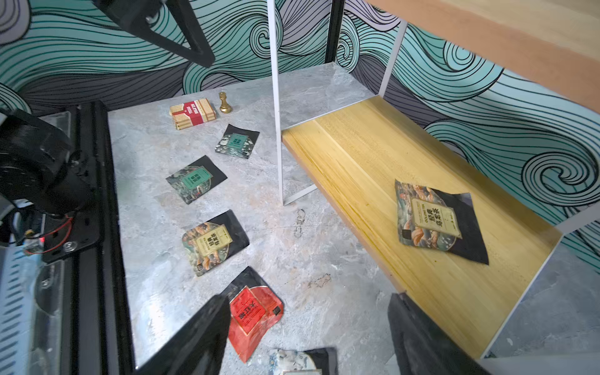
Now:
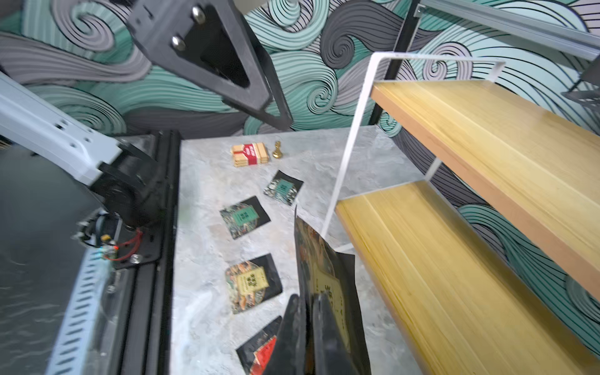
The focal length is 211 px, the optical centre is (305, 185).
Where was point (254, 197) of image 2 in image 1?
[205, 157]
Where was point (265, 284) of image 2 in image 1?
[229, 240]
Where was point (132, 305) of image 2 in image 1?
[76, 295]
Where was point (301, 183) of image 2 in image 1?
[256, 133]
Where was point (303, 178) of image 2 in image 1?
[258, 129]
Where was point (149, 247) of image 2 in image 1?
[85, 232]
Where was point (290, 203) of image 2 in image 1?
[246, 156]
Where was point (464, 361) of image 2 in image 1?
[425, 254]
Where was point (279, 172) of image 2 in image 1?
[230, 126]
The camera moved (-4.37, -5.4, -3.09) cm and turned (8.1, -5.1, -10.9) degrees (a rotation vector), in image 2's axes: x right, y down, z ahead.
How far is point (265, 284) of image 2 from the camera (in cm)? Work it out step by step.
Match in image 1: (229, 240)
Lens distortion: small, but non-square pixels can throw off triangulation
Estimated depth ≈ 38.5 cm
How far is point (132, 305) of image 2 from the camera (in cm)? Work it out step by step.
Match in image 1: (76, 295)
Lens distortion: small, but non-square pixels can throw off triangulation
Estimated depth ≈ 33.6 cm
